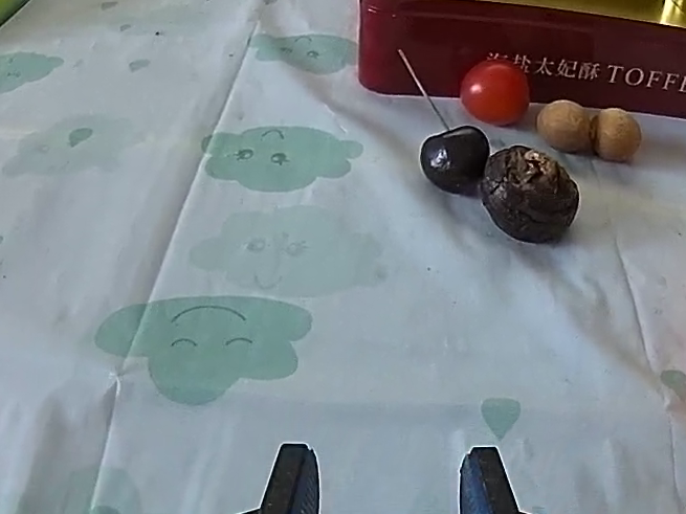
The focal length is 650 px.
### Give your best guess for how wide the small round brown fruit near (529, 195) is. Report lengths in cm. Leave out the unit.
3.7

### Checking: how far is the small round brown fruit near (529, 195) from the small round tan-brown fruit near (565, 124) in cm? Leave out the unit.
6.1

### Estimate depth: the small round brown fruit near (529, 195). Report lengths in cm. Leave out the unit.
22.1

